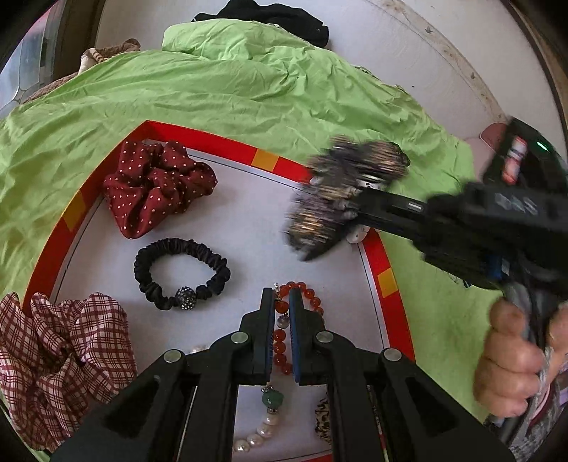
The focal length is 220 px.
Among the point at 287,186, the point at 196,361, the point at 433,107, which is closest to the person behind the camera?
the point at 196,361

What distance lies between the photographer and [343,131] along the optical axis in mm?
430

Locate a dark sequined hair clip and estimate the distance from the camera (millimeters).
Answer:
(341, 188), 115 millimeters

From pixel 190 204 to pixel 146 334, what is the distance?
0.105 metres

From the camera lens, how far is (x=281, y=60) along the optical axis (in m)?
0.390

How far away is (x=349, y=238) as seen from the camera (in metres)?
0.215

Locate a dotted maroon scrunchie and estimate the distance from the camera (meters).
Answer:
[156, 185], 0.126 meters

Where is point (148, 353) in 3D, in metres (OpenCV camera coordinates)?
(-0.073, 0.063, 0.090)

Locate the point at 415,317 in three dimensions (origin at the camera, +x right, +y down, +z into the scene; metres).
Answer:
(0.155, 0.093, 0.208)

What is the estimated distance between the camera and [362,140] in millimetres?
445

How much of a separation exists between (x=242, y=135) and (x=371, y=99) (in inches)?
15.13

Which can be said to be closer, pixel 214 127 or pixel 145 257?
pixel 145 257

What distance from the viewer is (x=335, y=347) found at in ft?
0.234

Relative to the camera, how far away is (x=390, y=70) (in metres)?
0.576

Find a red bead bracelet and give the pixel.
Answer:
(310, 293)

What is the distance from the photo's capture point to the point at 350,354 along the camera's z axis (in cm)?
6.7

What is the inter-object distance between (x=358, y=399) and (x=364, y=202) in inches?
3.93

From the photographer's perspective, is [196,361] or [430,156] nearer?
[196,361]

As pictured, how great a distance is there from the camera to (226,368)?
62mm

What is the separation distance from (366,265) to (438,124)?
26.98 inches
